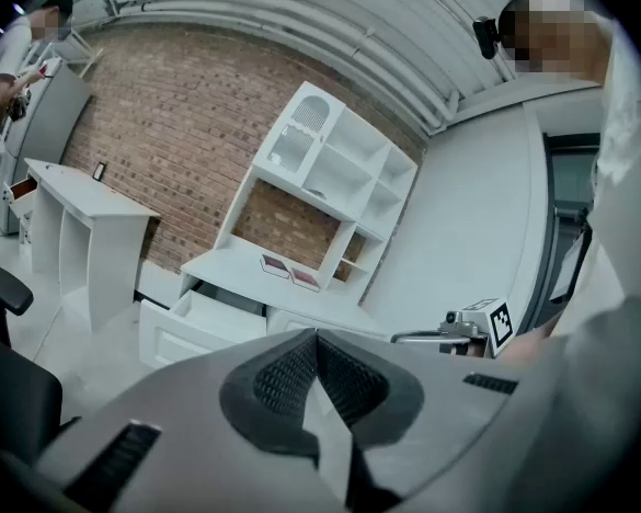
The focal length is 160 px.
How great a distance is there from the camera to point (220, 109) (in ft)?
2.771

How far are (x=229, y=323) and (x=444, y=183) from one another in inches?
71.04

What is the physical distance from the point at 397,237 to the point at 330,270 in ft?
2.634

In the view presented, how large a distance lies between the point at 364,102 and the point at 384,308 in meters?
1.861

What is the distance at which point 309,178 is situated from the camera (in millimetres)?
1101

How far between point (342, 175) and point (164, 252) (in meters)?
1.457

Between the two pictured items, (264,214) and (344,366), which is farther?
(264,214)

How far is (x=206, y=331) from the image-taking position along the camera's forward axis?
32.6 centimetres

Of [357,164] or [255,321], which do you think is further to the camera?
[357,164]

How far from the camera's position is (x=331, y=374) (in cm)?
8.8

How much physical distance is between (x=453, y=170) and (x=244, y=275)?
1.748 metres

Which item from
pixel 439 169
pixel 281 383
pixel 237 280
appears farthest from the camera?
pixel 439 169

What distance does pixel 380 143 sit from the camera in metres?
1.022

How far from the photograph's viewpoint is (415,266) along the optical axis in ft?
3.897

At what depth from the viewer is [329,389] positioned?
0.088 meters

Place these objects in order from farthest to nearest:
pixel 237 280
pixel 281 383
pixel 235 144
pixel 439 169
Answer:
1. pixel 439 169
2. pixel 235 144
3. pixel 237 280
4. pixel 281 383

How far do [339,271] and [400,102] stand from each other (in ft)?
5.386

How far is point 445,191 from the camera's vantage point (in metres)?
1.141

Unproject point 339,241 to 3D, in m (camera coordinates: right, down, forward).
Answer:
(0.130, -0.102, 1.143)

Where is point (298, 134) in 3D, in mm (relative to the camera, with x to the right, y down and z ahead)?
(-122, -693, 800)

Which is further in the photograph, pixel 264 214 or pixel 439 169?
pixel 439 169

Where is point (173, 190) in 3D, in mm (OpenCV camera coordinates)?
(-1037, -460, 882)

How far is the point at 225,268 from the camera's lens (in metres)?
0.669
